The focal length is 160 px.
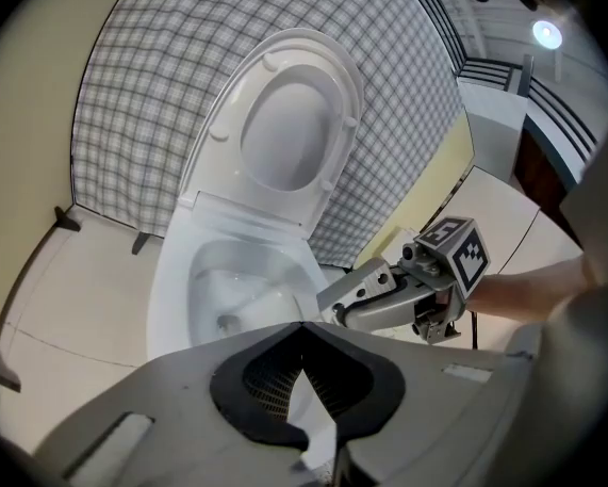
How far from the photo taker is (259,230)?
1.284 feet

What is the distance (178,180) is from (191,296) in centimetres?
56.2

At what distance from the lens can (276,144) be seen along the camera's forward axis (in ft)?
1.223

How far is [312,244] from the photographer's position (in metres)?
1.034

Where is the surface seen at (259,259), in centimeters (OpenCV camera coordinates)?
(-11.8, 4.3, 41.4)

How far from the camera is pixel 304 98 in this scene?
333 millimetres

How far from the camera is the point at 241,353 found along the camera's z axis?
0.197 ft

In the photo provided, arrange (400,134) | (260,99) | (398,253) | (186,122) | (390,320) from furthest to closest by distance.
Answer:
(398,253) → (400,134) → (186,122) → (260,99) → (390,320)

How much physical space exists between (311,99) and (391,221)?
1.130 meters

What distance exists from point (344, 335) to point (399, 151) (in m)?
1.072

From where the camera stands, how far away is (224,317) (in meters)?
0.439

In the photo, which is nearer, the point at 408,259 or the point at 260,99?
the point at 408,259

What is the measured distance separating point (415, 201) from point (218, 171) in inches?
56.69

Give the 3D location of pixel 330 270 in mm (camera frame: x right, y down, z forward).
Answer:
(225, 225, 1344)

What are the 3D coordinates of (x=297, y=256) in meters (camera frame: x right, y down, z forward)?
(-0.017, 0.035, 0.429)

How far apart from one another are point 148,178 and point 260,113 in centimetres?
53.2

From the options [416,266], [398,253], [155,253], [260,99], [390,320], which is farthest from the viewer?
[398,253]

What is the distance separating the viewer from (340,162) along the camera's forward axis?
16.81 inches

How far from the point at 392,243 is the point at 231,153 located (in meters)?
1.298

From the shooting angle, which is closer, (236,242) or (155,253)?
(236,242)

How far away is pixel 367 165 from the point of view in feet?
2.569

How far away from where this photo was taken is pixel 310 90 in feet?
1.069
